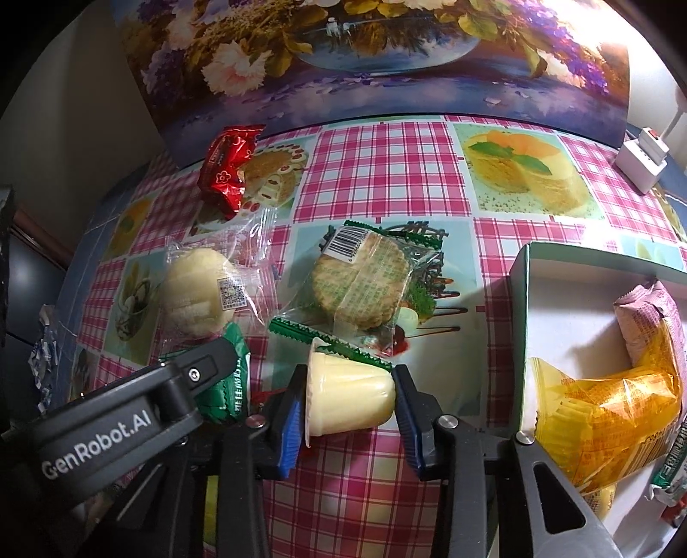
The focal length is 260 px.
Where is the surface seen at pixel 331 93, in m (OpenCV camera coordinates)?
(-0.016, -0.208, 0.202)

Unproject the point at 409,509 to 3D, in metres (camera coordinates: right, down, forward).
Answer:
(0.031, 0.104, 0.100)

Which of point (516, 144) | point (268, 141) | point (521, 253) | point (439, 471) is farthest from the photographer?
point (268, 141)

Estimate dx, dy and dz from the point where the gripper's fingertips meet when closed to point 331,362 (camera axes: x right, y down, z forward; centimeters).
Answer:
(-0.8, -1.1, -1.9)

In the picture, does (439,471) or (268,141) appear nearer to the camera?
(439,471)

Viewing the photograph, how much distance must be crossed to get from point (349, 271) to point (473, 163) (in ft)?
0.449

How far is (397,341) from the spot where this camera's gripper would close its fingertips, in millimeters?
30

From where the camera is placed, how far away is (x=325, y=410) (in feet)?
0.324

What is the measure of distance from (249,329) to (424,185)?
0.505ft

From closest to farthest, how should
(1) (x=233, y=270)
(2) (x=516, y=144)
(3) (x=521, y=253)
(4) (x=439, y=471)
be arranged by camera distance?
(4) (x=439, y=471) → (3) (x=521, y=253) → (1) (x=233, y=270) → (2) (x=516, y=144)

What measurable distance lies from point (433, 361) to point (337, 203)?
0.125 meters

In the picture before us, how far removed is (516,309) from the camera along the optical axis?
4.39 inches

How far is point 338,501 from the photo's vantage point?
10.9 cm

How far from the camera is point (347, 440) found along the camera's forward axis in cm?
12.1

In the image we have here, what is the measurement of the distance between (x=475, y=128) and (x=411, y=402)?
23.7 cm

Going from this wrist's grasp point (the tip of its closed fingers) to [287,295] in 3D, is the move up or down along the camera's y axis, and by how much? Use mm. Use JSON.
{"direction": "up", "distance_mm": 41}

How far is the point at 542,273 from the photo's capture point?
0.377 ft

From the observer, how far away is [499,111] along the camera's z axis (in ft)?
0.582

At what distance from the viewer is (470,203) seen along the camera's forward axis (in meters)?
0.155

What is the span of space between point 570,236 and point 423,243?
0.358 ft

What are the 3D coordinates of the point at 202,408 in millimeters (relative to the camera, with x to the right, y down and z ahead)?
(-74, 54, 112)

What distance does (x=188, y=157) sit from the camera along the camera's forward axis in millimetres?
276

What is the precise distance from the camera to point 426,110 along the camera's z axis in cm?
20.1

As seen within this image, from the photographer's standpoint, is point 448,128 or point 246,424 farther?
point 448,128

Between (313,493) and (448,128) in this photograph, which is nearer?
(313,493)

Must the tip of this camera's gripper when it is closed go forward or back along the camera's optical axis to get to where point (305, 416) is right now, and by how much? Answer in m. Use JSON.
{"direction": "back", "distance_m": 0.033}

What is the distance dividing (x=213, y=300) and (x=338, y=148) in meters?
0.168
